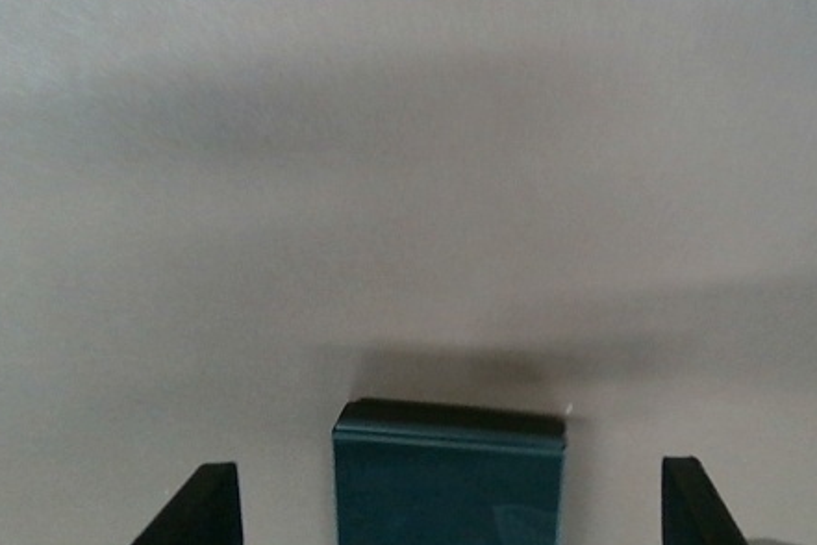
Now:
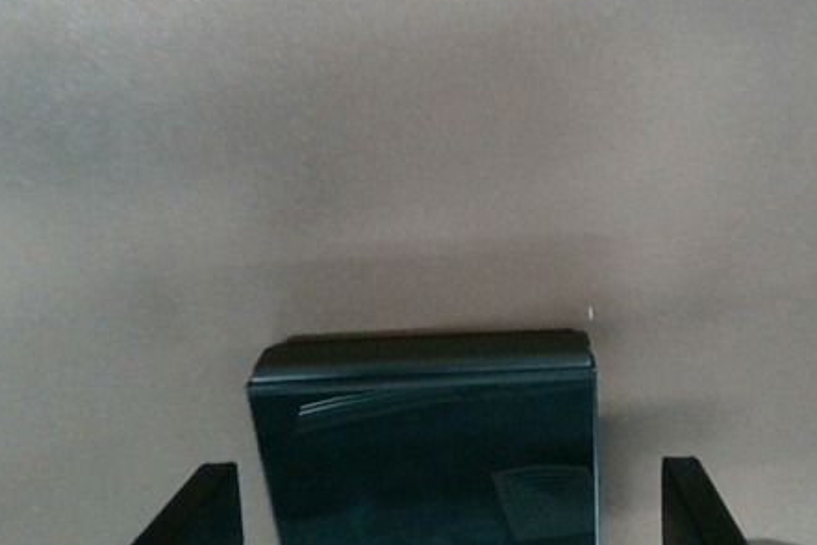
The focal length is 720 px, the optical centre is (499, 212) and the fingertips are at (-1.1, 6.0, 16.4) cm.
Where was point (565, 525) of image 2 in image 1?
out of view
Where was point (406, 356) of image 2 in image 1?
[441, 422]
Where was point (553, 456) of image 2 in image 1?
[534, 501]
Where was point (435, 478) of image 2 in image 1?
[451, 508]
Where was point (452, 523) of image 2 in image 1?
[459, 541]
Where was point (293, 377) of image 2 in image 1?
[363, 428]
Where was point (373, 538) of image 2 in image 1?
out of view
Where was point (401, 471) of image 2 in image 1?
[428, 501]
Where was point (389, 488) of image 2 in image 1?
[418, 512]
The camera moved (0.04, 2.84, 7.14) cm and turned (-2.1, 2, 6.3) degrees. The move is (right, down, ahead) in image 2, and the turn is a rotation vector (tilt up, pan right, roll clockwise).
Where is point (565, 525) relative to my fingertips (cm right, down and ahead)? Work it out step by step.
In image 1: out of view, so can't triangulate
Depth by eye: about 15.6 cm
Right of the camera = (x - centre x) * depth / focal length = (565 - 499) * 15.6 / 720 = 1.4 cm
Down from the camera = (y - centre y) * depth / focal length = (525 - 212) * 15.6 / 720 = 6.8 cm
From the fingertips = (right, down, depth) - fingertips = (1.4, 6.8, 15.6) - (-1.1, 6.0, 16.4) = (2.5, 0.8, -0.8) cm
Would the fingertips close on that exact spot? maybe
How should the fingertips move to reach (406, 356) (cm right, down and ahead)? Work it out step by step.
In image 1: (441, 422)
Lens distortion: small
Corrected for the turn = (441, 422) rotated by (2.1, -2, -6.3) degrees = (438, 401)
Parallax in y = 401 - 356 = 45 px
Pixels from centre = 401 - 212 = 189 px
Depth = (focal length * move down - pixels from centre * move ahead) / parallax = (720 * 2.84 - 189 * 7.14) / 45 = (2044.8 - 1349.46) / 45 = 695.34 / 45 = 15.5 cm
Right of the camera = (x - centre x) * depth / focal length = (406 - 499) * 15.5 / 720 = -2.0 cm
Down from the camera = (y - centre y) * depth / focal length = (356 - 212) * 15.5 / 720 = 3.1 cm
From the fingertips = (right, down, depth) - fingertips = (-2.0, 3.1, 15.5) - (-1.1, 6.0, 16.4) = (-0.9, -2.9, -0.9) cm
Would the fingertips close on that exact spot? no
